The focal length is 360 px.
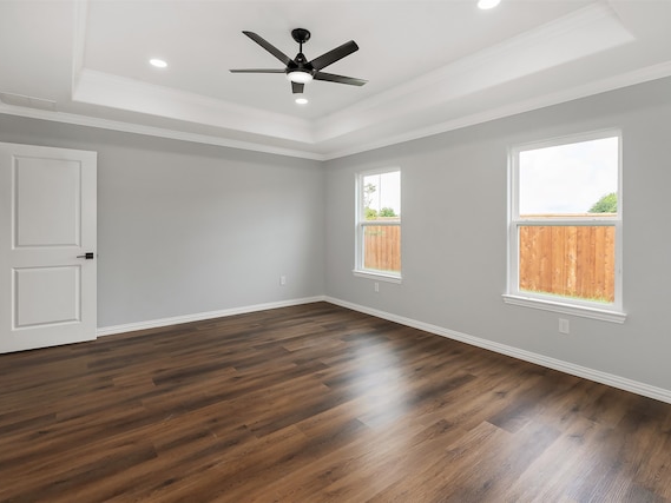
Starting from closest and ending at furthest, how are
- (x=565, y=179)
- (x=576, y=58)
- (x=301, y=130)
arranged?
1. (x=576, y=58)
2. (x=565, y=179)
3. (x=301, y=130)

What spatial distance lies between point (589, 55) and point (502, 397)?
2.59 meters

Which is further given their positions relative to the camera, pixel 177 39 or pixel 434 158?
pixel 434 158

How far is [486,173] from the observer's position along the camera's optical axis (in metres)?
3.84

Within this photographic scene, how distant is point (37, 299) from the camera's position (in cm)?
369

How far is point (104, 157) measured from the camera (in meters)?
4.16

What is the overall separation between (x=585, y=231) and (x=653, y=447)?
1726mm

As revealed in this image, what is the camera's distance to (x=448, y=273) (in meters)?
4.24

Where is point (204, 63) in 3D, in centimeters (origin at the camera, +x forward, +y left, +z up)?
(333, 122, 176)

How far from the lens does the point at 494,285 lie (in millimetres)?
3799

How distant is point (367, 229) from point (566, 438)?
374 centimetres

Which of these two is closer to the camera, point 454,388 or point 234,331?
point 454,388

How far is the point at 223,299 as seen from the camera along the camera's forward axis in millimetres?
5114

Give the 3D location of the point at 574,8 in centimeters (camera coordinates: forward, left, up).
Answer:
(250, -166, 168)

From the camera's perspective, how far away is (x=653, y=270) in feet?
9.14

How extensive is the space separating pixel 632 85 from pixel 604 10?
753 mm

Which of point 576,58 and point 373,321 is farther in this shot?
point 373,321

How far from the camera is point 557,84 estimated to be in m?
3.08

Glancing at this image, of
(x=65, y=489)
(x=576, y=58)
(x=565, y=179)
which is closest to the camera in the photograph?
(x=65, y=489)

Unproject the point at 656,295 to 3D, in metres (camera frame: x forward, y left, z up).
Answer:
(2.77, -2.46, -0.33)

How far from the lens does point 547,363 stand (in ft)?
11.1

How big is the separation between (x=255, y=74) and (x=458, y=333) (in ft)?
11.6

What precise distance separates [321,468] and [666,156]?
327 cm
